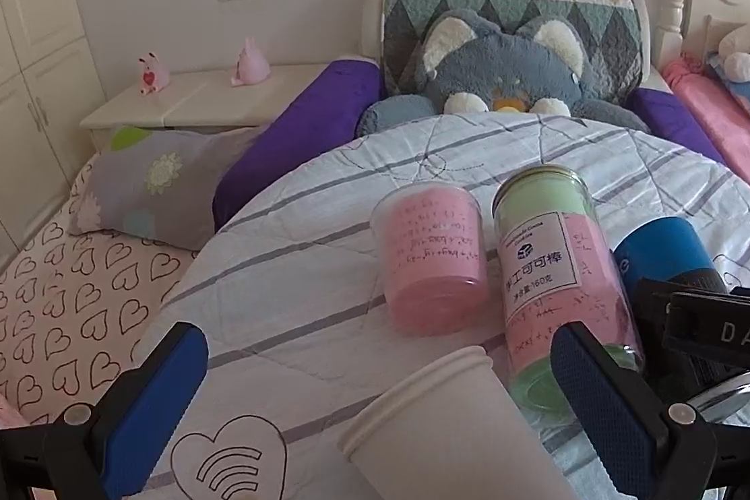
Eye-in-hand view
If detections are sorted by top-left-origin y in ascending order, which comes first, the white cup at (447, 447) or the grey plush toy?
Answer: the grey plush toy
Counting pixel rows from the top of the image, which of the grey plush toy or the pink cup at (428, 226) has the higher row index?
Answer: the pink cup
